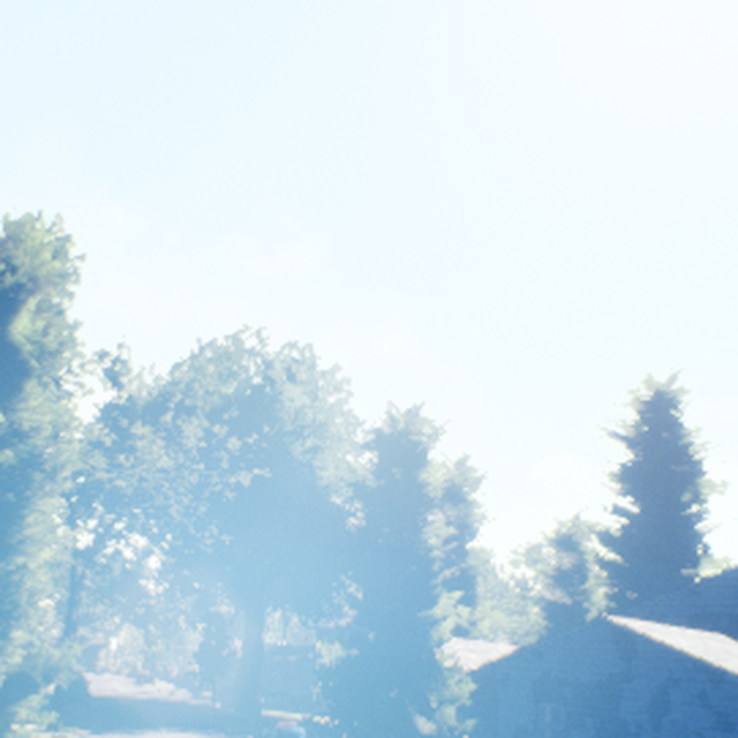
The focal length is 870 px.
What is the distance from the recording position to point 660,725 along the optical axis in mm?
27764

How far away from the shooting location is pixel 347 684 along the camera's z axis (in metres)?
34.8

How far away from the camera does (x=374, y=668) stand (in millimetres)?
34824

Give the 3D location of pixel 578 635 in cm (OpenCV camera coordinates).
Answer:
(750, 987, 3118)

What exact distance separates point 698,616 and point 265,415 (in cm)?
3687

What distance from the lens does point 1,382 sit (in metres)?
23.6

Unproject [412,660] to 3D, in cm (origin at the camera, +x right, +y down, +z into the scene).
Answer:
(173, 1219, 3476)

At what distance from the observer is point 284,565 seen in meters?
63.2

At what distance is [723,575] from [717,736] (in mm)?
13134

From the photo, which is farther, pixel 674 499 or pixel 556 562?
pixel 556 562

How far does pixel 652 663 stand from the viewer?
94.0 feet

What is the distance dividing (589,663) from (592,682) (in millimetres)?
664

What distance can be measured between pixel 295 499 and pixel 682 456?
2645 cm

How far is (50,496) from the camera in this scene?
80.5ft

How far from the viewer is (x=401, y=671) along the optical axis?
34.8 m

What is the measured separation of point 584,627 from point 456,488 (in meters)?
35.6

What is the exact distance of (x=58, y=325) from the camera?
26565mm

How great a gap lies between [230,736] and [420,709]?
43.7 ft

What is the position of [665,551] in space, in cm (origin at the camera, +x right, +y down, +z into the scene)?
(1884, 1218, 5650)
